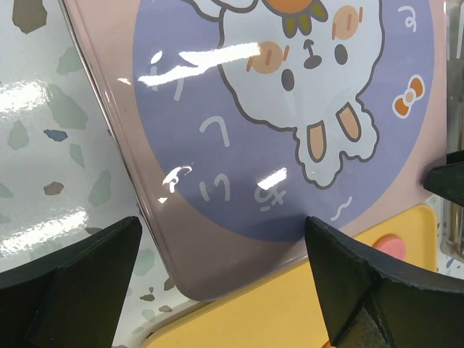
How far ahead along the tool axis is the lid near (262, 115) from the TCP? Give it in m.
That'd be 0.027 meters.

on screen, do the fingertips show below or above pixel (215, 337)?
In the photo, the fingertips are above pixel (215, 337).

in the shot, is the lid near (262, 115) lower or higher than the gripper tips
In the shot, the lid near (262, 115) appears higher than the gripper tips.

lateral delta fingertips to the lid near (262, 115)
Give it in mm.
About 20 millimeters right.

